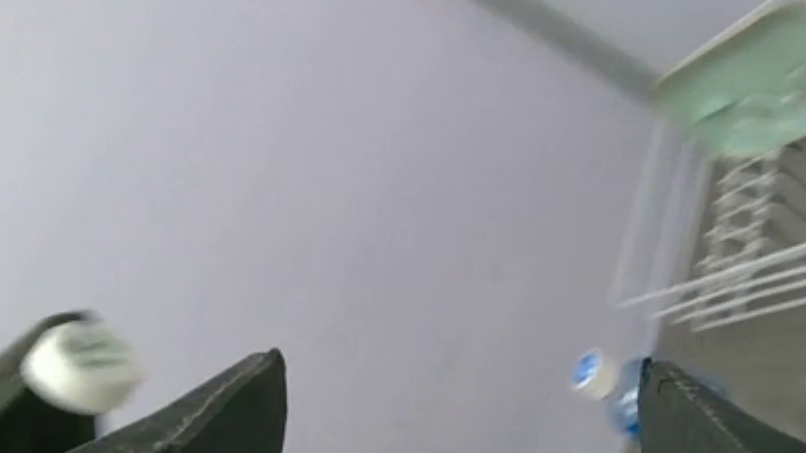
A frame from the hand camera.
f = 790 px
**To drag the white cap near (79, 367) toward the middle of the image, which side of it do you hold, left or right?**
Right

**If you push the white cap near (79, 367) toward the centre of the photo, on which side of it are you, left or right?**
Left

